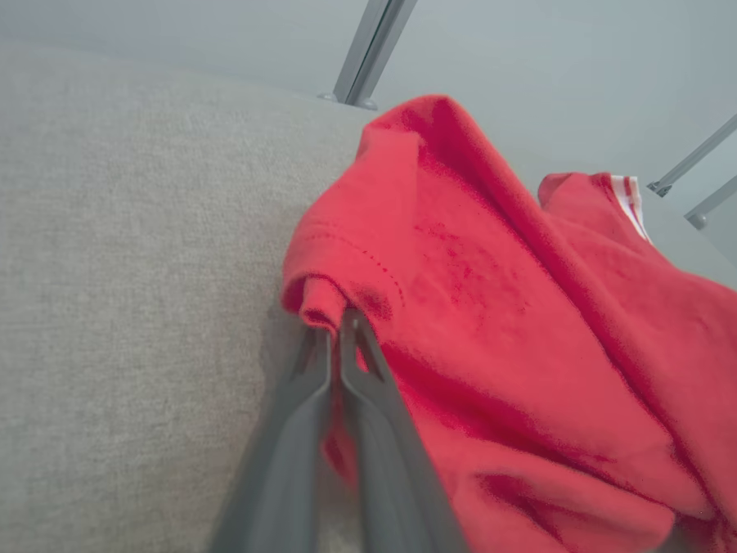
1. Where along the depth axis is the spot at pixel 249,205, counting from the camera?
18 centimeters.
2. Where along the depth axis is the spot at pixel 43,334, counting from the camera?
11 centimeters.
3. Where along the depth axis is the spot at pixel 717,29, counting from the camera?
78 centimeters.
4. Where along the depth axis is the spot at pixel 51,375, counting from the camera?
11 centimeters.
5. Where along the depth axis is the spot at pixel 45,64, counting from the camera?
20 centimeters.
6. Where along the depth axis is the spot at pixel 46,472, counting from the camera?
9 centimeters.
